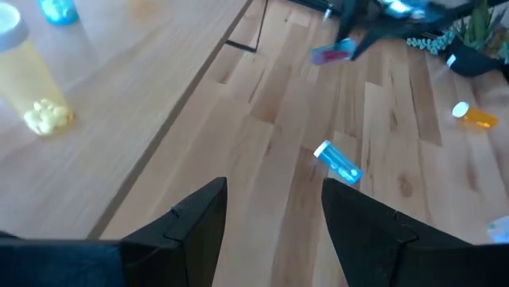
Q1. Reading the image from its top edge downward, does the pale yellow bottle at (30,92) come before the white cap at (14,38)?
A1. no

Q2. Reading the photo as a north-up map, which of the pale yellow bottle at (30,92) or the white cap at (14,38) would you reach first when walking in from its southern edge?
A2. the pale yellow bottle

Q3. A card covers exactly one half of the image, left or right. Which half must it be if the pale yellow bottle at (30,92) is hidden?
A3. left

